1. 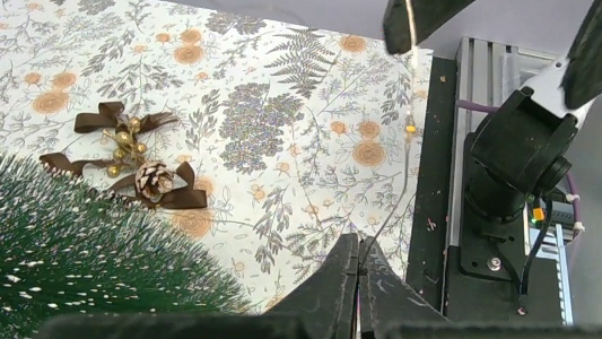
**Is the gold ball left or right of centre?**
left

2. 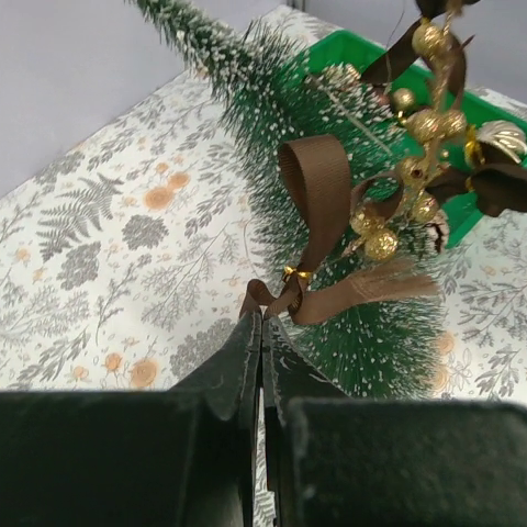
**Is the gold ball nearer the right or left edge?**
right

